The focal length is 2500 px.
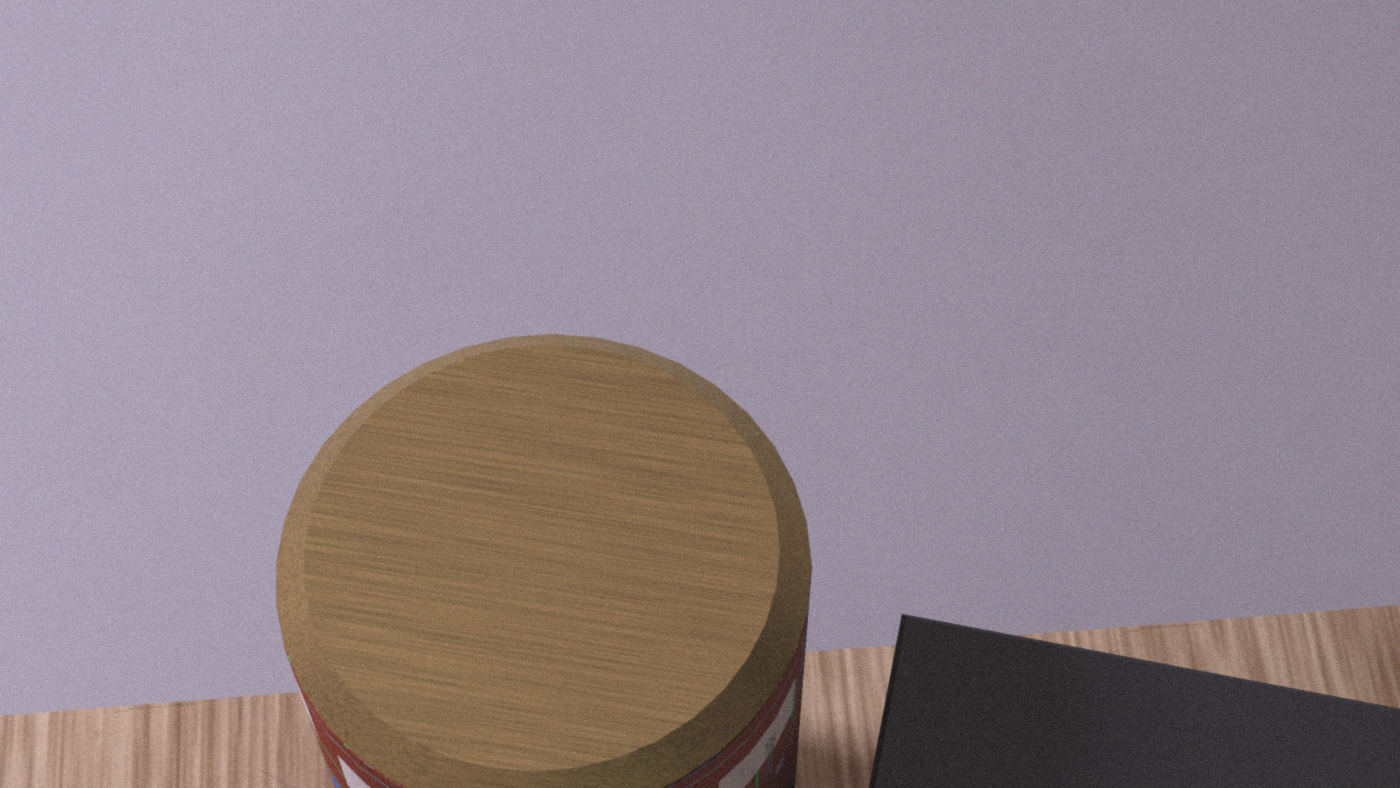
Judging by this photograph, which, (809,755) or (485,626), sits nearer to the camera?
(485,626)

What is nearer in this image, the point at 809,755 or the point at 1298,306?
the point at 809,755

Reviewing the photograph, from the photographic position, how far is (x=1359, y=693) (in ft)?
1.398

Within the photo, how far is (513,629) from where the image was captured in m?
0.299

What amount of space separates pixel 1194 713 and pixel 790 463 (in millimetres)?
137

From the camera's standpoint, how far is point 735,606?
0.300 meters

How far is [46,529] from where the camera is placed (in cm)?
44.3

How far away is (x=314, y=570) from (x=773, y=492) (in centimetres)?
5.7

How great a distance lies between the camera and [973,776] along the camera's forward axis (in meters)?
0.320

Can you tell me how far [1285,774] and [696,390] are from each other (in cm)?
9.0

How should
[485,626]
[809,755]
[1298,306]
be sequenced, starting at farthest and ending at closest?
[1298,306] → [809,755] → [485,626]

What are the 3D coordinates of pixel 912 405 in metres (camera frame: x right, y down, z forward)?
(0.039, 0.002, 0.455)

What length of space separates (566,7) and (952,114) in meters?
0.081

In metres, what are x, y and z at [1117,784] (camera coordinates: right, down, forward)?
(0.053, 0.050, 0.319)

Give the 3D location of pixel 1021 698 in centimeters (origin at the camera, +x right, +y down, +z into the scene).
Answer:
(4.2, 4.0, 32.5)

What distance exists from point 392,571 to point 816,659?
0.463ft

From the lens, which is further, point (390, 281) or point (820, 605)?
point (390, 281)

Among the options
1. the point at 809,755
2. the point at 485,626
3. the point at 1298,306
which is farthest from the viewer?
the point at 1298,306

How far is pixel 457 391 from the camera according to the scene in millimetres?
315

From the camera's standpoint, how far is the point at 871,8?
50.1 centimetres

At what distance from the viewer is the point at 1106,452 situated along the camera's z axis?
450 millimetres

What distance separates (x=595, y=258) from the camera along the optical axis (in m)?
0.472
